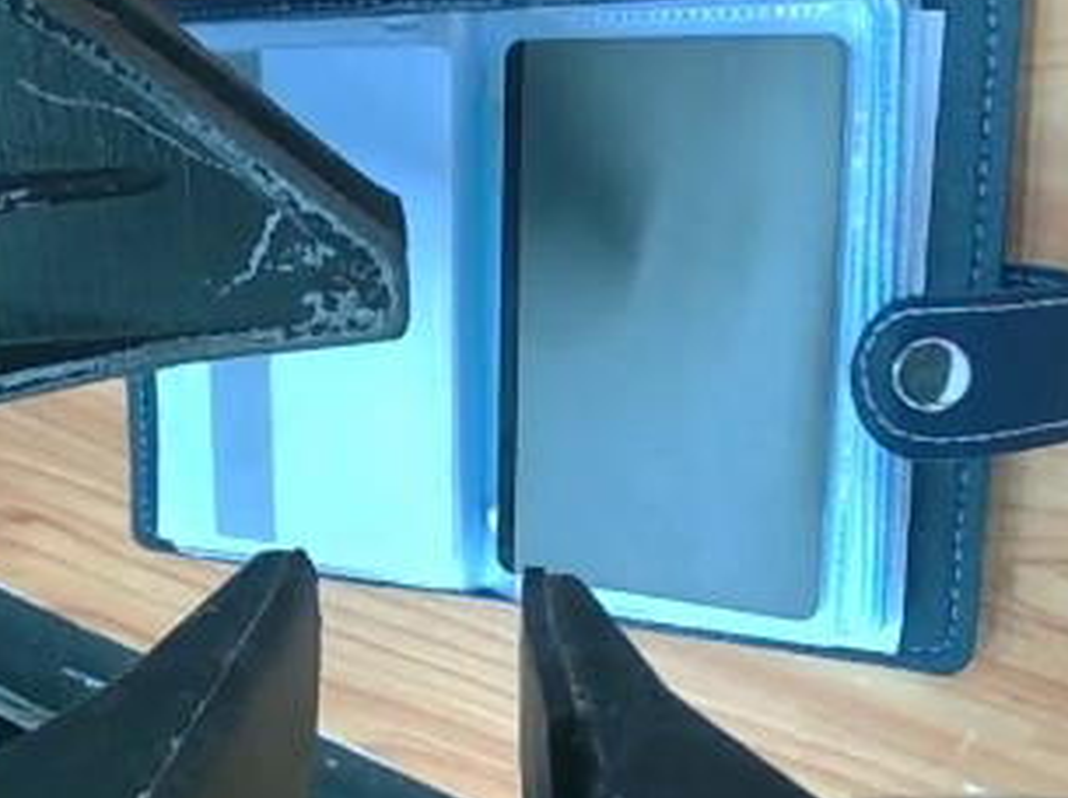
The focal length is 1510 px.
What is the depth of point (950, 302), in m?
0.20
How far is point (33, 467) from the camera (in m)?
0.31
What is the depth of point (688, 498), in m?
0.23
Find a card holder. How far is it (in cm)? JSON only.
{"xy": [964, 376], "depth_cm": 19.5}
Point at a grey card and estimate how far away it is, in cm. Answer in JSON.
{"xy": [677, 138], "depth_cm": 22.3}
